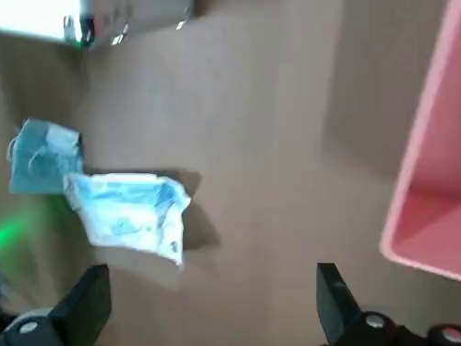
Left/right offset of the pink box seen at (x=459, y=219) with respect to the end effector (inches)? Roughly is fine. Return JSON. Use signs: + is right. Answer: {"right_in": 8}
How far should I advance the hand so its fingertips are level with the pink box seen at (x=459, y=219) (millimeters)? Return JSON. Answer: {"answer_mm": 163}
